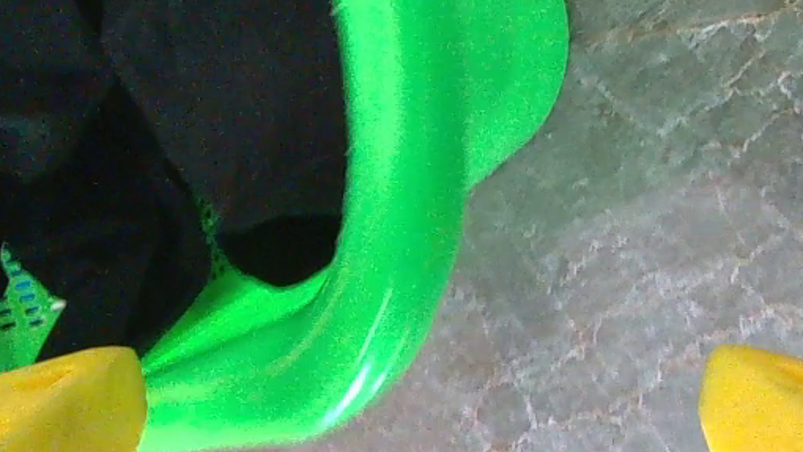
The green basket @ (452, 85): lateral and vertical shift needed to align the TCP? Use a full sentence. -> Depth aside, aligning with the green basket @ (452, 85) needs a move of 3mm to the right and 49mm up.
